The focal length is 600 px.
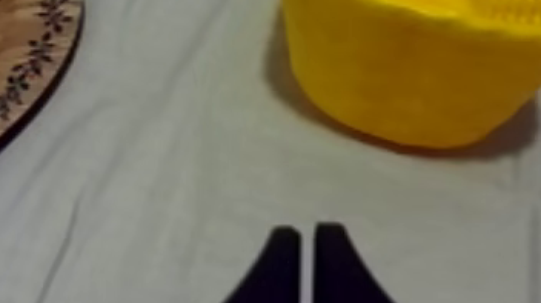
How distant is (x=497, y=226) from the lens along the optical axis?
1.051 ft

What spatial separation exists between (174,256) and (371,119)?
0.131 m

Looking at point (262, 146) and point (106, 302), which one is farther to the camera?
point (262, 146)

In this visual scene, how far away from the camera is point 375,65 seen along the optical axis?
294 millimetres

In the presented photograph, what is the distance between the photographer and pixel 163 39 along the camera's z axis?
381 mm

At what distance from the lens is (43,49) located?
0.348m

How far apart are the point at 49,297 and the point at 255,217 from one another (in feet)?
0.367

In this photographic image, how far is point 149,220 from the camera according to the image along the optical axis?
0.297 m

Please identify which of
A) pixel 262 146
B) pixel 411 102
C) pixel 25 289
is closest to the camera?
pixel 25 289

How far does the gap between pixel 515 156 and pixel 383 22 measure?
14.9cm

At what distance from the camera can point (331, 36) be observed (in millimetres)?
291

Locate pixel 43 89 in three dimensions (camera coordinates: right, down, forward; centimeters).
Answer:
(-13.1, -3.4, 32.6)

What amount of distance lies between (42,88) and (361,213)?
0.636 feet

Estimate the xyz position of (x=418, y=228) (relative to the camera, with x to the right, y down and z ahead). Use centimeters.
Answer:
(7.9, 4.2, 31.4)

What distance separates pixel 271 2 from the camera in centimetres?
41.9

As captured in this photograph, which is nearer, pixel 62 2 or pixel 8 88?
pixel 8 88

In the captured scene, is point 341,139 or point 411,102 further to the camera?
point 341,139

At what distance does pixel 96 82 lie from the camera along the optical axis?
35.1 cm

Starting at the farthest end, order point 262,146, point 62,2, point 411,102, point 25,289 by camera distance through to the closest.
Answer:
1. point 62,2
2. point 262,146
3. point 411,102
4. point 25,289

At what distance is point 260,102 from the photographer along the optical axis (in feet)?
1.170

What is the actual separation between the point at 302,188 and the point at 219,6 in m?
0.158

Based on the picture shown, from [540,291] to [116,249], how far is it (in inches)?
8.80

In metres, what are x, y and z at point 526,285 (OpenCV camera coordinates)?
(0.137, 0.074, 0.297)
